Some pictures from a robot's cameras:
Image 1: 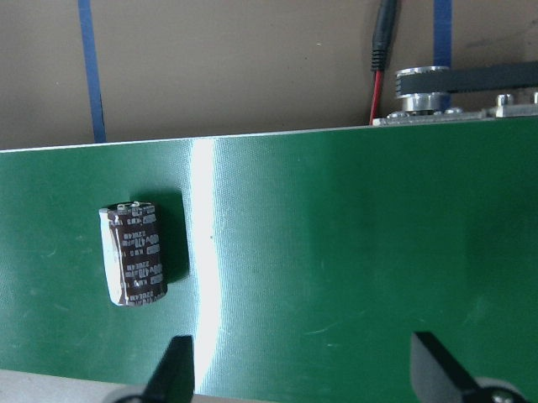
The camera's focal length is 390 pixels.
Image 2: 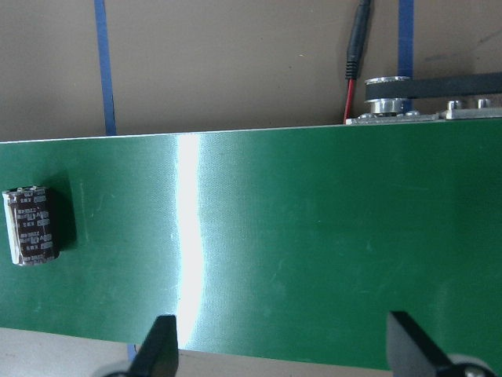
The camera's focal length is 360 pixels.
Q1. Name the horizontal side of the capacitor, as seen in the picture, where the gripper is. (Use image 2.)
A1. Right

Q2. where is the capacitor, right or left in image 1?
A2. Left

